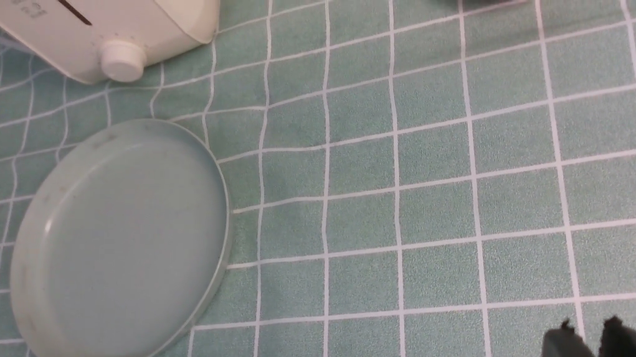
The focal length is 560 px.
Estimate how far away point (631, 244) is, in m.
0.300
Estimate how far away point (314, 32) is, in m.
0.424
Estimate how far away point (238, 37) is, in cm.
45.2
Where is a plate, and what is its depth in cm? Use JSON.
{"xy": [122, 247], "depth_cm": 42.7}
